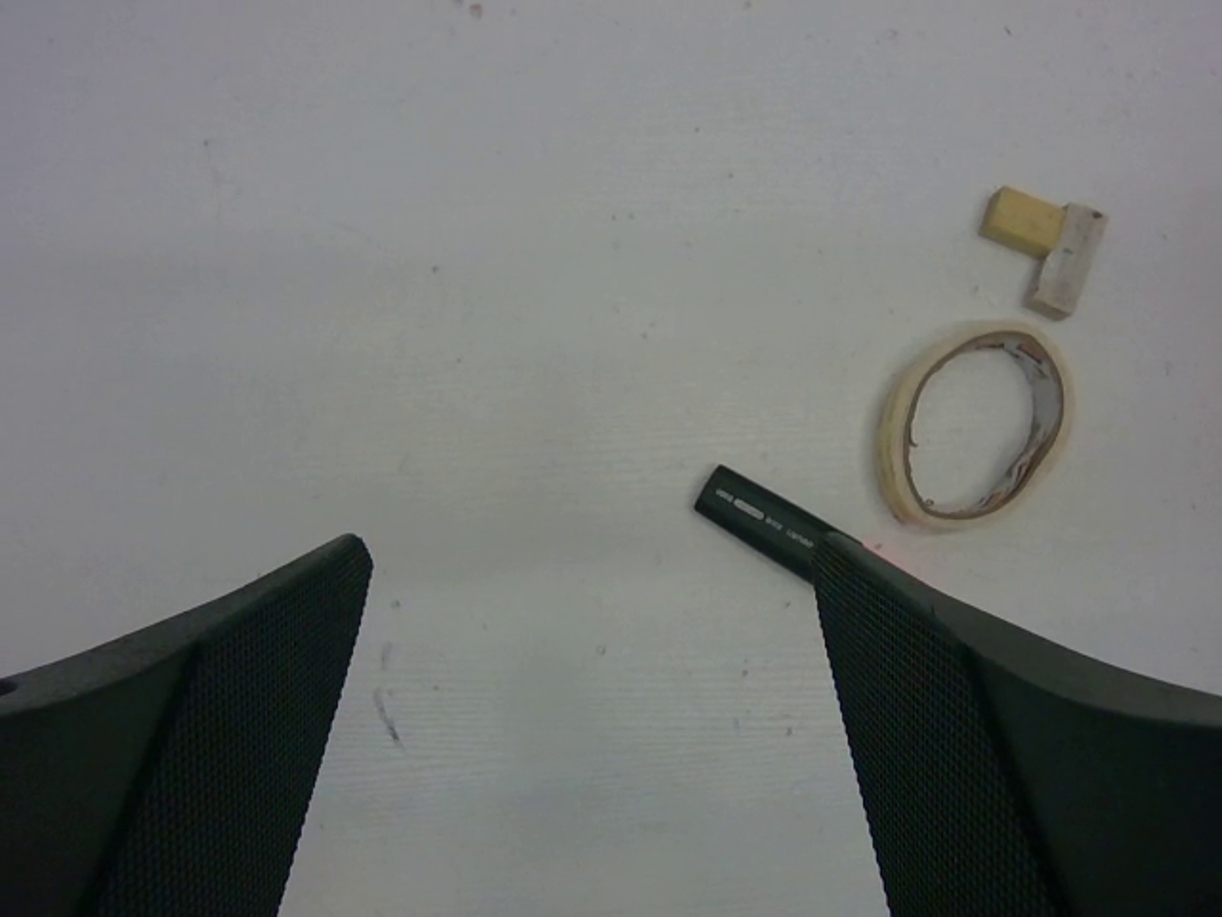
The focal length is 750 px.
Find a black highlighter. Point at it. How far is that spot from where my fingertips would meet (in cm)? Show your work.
Where the fingertips would meet: at (581, 587), depth ≈ 14.8 cm
Black highlighter: at (772, 526), depth ≈ 32.6 cm
Forward = object depth - fingertip depth = 32.6 - 14.8 = 17.8 cm
Right of the fingertips ≈ 7.3 cm
Down from the fingertips ≈ 0.3 cm
Straight-line distance = sqrt(forward^2 + right^2 + down^2) = sqrt(17.8^2 + 7.3^2 + 0.3^2) = 19.2 cm
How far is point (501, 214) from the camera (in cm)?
34.9
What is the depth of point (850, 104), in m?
0.36
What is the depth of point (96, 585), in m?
0.32
